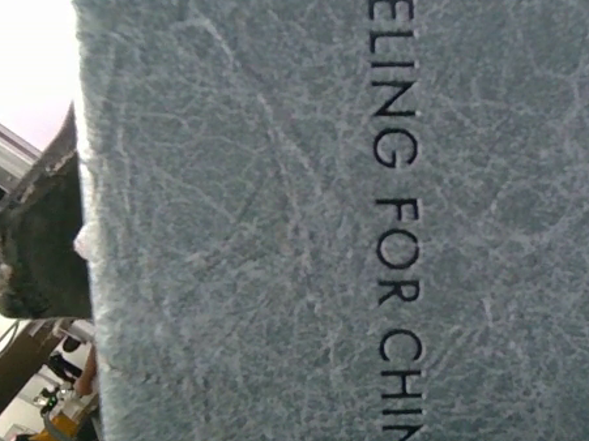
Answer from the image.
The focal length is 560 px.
**How far is pixel column 196, row 419 away from pixel column 137, row 148?
A) 14.9 cm
B) 7.0 cm
C) 3.3 cm
D) 31.5 cm**
C

**What is the depth value of pixel column 459, row 9?
A) 6.0 cm
B) 18.6 cm
C) 32.8 cm
D) 10.6 cm**
A

**Is distance camera to pixel column 532, row 84 smaller than 9 cm?
A) Yes
B) No**
A

**Find the distance between pixel column 392, row 197 and the camera.
A) 10.7 cm
B) 6.4 cm**
B

**Roughly how far is pixel column 269, row 278 from pixel column 459, row 9 in the actual scene?
A) 8.0 cm
B) 36.6 cm
C) 3.8 cm
D) 17.2 cm**
C

**What is the distance between the camera and pixel column 137, row 148?
A) 6.8 cm
B) 11.8 cm
C) 20.4 cm
D) 3.9 cm**
A

**If I'm looking through this camera, how far away is pixel column 314, row 232?
A) 3.0 cm
B) 6.7 cm**
B

